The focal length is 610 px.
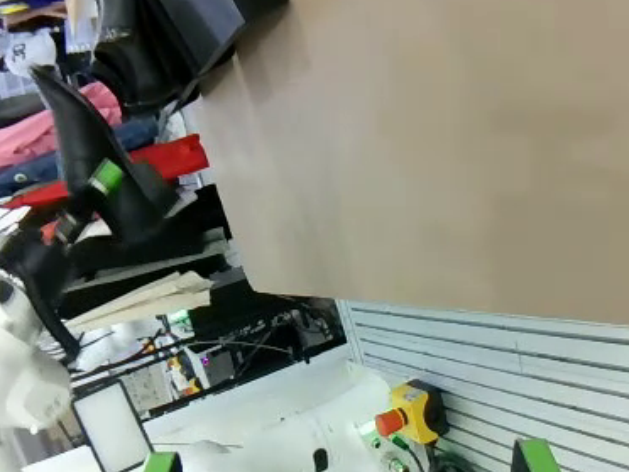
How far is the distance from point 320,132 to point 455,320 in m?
0.32

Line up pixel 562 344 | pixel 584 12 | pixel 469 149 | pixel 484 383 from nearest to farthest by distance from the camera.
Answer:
pixel 584 12
pixel 469 149
pixel 562 344
pixel 484 383

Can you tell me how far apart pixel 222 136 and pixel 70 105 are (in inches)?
15.04

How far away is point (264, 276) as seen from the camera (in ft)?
3.53

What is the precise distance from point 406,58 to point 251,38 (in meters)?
0.36

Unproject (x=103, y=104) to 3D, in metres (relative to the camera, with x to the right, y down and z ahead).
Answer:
(-0.741, -0.471, 2.055)

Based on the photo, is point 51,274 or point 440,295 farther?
point 51,274

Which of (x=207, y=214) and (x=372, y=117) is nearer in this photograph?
(x=372, y=117)

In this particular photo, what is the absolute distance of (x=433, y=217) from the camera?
1.804 ft

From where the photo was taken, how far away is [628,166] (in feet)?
1.11

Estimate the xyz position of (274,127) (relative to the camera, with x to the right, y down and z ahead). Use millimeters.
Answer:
(-54, -147, 828)

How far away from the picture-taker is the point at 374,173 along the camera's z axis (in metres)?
0.62

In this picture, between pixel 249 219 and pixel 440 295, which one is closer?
pixel 440 295

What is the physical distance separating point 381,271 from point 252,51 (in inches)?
14.37

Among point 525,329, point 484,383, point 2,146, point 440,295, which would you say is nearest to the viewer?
point 440,295

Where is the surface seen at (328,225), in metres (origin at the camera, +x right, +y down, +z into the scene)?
(0.018, -0.013, 0.767)

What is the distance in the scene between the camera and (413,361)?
0.97 m

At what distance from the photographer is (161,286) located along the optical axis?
2.16 m

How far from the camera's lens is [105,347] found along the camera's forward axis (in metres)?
3.17

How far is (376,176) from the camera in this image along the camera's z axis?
2.036 feet

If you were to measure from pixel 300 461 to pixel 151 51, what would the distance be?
0.69 m

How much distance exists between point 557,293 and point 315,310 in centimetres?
318.1

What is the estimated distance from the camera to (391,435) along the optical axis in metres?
0.99
